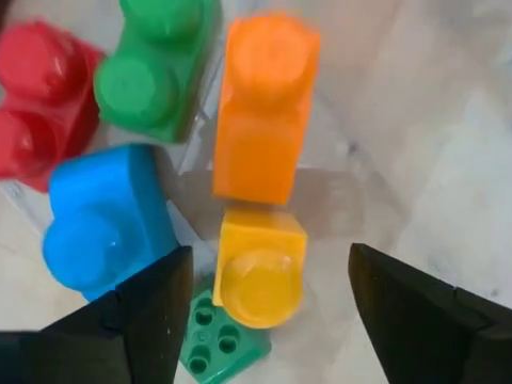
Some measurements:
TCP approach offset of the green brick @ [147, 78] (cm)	2.3
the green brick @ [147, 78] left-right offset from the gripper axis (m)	left: 0.040
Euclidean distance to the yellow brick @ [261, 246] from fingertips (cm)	0.4
